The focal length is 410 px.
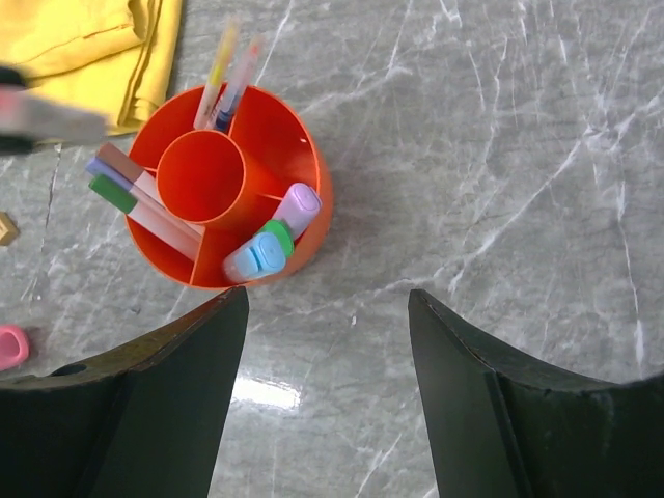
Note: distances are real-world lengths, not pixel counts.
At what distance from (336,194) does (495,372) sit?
1.002 feet

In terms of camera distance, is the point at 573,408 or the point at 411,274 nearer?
the point at 573,408

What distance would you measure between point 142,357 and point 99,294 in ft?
1.248

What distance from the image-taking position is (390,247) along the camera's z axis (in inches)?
13.93

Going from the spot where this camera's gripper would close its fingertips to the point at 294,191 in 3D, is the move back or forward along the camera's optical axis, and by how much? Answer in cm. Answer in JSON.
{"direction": "forward", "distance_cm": 9.7}

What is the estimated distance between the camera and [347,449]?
0.343m

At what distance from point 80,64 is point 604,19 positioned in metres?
0.493

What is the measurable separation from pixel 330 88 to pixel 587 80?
0.221 meters

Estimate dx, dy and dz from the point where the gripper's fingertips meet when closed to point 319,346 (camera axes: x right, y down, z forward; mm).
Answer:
(-13, 68, 207)

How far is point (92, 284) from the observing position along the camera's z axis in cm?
40.7

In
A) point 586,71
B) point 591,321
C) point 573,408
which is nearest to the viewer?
point 573,408

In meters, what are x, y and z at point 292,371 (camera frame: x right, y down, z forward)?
(-0.042, 0.110, 0.359)

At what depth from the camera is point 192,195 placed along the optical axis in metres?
0.300

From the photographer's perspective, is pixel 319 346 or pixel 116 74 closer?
pixel 319 346

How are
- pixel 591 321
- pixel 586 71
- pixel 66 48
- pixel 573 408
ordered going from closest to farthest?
pixel 573 408, pixel 591 321, pixel 586 71, pixel 66 48

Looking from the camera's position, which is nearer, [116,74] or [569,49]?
[569,49]

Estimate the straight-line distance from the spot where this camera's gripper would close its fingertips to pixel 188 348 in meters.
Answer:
0.063

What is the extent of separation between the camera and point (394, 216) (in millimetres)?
356

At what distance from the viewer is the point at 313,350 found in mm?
357

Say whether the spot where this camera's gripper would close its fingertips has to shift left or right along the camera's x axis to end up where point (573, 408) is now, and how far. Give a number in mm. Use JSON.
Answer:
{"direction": "right", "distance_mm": 30}

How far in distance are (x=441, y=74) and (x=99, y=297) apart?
1.285 feet

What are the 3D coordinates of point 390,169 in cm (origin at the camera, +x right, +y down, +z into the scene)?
(4.5, -6.9, 36.1)

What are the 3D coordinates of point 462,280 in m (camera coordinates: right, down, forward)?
(0.102, 0.028, 0.340)

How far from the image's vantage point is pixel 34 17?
0.413m

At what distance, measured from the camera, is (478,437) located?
0.234 feet

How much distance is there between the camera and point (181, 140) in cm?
26.6

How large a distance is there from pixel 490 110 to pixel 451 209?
0.092m
